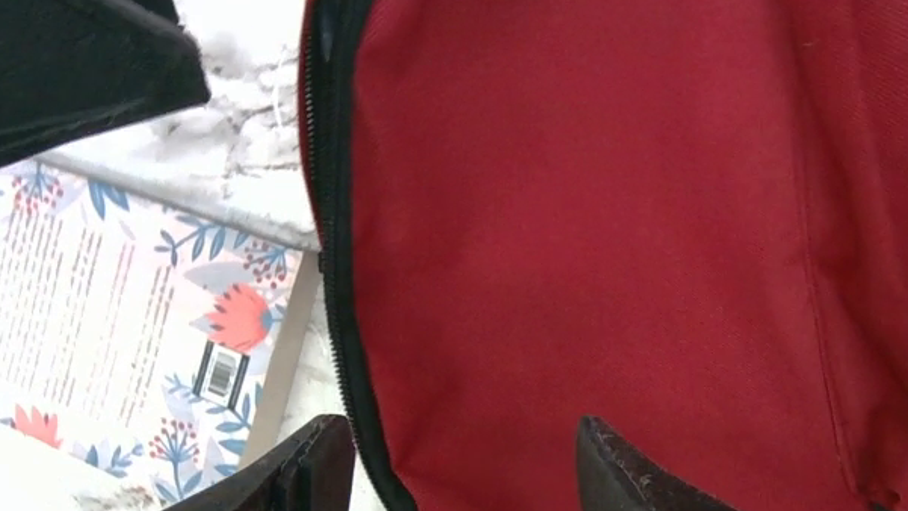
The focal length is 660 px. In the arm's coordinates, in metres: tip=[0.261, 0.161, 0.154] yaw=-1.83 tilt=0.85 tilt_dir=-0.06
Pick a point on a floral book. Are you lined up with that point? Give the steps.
Floral book: at (111, 327)
Going straight down, the gripper lands at: (534, 385)
Offset right in the image ≈ -0.201 m
Offset up in the image ≈ 0.024 m
Image right, in the arm's axes = (cos(yaw), sin(yaw)) = (cos(-1.83), sin(-1.83)) = (-0.256, -0.967)
Image up, in the arm's axes = (-sin(yaw), cos(yaw)) = (0.967, -0.256)
Move = offset right × image right + offset up × image up = -0.201 × (-0.256, -0.967) + 0.024 × (0.967, -0.256) = (0.075, 0.188) m
New position = tip + move = (0.261, 0.161) + (0.075, 0.188) = (0.336, 0.349) m
Distance to move = √(0.075² + 0.188²) = 0.202 m
Lined up (within 0.02 m)? 0.202 ≥ 0.02, so no
